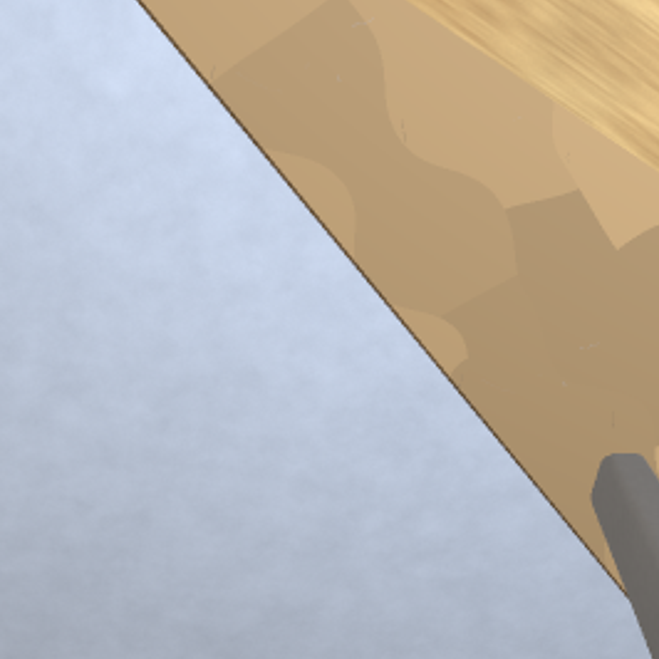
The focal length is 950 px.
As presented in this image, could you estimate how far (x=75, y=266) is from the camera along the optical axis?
4.103 ft

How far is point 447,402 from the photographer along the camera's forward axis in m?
1.426

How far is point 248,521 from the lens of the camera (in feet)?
5.004

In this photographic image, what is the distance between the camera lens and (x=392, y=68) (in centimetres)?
35.7

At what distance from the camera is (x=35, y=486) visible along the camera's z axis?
145.2 centimetres

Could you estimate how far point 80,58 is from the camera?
1.104 meters
